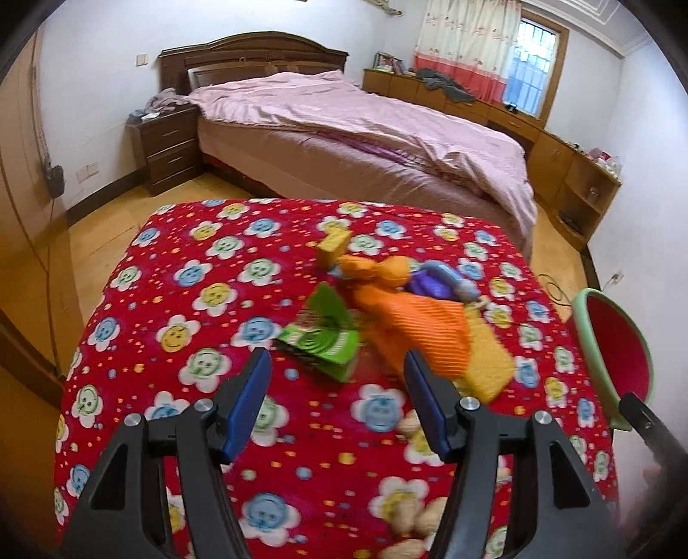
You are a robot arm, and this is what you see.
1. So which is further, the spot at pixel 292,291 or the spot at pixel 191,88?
The spot at pixel 191,88.
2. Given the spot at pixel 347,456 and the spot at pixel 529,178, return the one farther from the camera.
The spot at pixel 529,178.
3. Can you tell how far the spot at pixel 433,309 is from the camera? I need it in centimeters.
~19 cm.
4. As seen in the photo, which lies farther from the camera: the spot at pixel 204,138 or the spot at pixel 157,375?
The spot at pixel 204,138.
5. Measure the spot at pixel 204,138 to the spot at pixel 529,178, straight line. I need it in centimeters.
~310 cm.
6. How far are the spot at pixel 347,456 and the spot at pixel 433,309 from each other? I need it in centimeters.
~12 cm.
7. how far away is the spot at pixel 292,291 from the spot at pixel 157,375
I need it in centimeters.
~15 cm.
